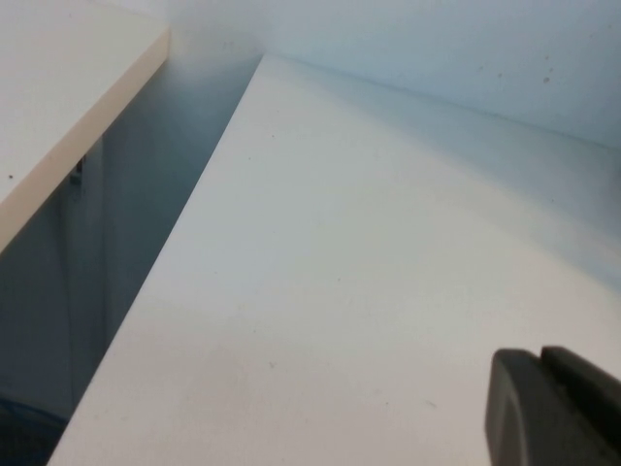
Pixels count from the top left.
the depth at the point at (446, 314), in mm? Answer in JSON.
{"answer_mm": 348}
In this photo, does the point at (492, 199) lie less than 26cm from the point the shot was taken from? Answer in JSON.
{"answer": false}
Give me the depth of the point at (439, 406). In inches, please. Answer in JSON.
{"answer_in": 11.6}
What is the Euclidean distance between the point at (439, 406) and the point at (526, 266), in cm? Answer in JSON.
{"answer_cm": 15.3}
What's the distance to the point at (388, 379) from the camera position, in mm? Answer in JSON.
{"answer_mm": 300}
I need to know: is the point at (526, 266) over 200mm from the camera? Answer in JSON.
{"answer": true}
